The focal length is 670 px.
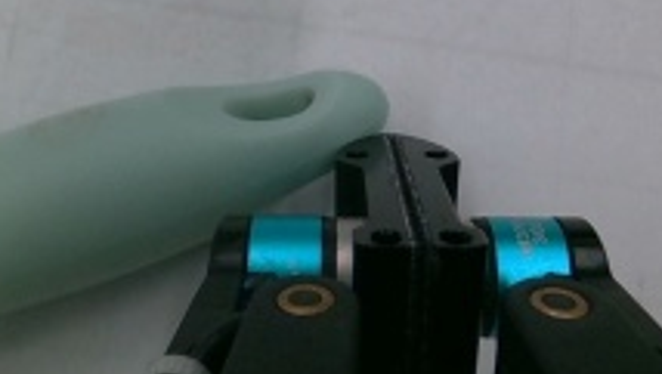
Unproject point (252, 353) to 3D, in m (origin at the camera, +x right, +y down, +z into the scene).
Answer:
(-0.007, 0.015, 0.061)

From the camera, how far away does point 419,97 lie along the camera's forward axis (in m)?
0.12

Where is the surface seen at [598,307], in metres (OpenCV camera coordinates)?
(0.027, 0.012, 0.068)

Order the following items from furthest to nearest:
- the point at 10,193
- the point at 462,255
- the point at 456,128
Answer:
the point at 456,128, the point at 10,193, the point at 462,255

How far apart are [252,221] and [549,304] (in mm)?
34

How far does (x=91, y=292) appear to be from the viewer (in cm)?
10.8

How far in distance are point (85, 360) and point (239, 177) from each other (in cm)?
4.5

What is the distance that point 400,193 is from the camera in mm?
82

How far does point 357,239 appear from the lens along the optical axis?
0.238ft

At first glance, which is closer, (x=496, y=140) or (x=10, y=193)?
(x=10, y=193)

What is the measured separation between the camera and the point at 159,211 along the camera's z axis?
0.09 meters

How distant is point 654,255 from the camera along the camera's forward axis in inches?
4.55

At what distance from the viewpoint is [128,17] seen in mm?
112

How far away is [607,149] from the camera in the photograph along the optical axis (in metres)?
0.12

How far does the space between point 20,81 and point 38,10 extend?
0.041ft

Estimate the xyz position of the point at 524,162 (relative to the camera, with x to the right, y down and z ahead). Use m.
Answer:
(0.033, -0.004, 0.115)

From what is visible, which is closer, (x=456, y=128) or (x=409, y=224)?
(x=409, y=224)

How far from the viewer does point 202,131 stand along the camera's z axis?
3.37 inches

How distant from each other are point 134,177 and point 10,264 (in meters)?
0.03

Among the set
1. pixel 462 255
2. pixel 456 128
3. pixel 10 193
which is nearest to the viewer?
pixel 462 255

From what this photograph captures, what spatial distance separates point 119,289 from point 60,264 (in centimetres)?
1.3

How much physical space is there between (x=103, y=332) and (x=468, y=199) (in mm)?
64

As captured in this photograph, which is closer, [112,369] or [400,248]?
[400,248]
